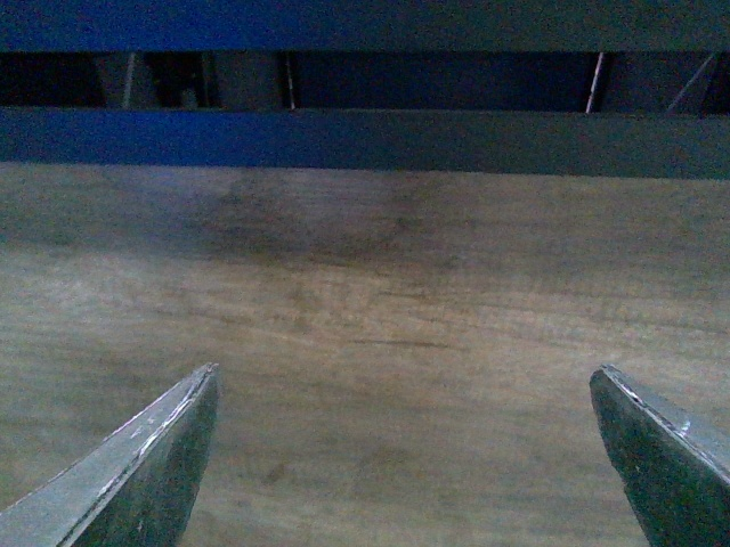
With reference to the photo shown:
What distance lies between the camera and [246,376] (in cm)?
26.6

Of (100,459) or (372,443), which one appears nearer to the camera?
(100,459)

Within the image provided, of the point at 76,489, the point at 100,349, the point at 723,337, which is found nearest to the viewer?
the point at 76,489

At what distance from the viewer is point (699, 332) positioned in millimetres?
232

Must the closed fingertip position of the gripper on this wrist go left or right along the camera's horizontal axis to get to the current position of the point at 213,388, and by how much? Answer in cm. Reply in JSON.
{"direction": "left", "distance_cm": 4.1}

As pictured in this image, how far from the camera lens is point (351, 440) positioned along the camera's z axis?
27.5 cm

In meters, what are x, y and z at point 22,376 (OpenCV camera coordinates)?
(-0.213, 0.061, 0.280)

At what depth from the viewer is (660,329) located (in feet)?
0.766

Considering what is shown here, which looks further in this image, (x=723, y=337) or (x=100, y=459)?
(x=723, y=337)

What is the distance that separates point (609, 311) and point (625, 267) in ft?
0.080

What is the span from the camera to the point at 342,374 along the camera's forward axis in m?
0.263

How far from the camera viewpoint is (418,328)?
0.251 metres

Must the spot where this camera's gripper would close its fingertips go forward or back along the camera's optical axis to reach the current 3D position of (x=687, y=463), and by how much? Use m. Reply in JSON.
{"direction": "back", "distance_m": 0.027}

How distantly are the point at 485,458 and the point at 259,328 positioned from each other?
0.499 feet

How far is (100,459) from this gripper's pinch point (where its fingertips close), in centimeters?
5.8

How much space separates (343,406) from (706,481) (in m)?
0.213

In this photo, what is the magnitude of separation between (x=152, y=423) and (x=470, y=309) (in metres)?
0.193

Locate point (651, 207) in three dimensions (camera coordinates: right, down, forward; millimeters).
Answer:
(149, -37, 235)

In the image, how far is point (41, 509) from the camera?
0.198ft

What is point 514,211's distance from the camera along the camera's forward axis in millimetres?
242

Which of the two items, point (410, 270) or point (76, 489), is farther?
point (410, 270)

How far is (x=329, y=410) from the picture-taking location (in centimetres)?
27.1

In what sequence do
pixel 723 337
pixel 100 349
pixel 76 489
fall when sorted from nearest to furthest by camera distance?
pixel 76 489 → pixel 723 337 → pixel 100 349

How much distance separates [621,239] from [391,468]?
0.185 metres

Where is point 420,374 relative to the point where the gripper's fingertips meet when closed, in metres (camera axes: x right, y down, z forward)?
(0.024, 0.032, 0.157)

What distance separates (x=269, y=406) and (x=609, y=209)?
0.720 ft

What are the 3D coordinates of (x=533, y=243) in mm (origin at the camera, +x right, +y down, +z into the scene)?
(89, -19, 240)
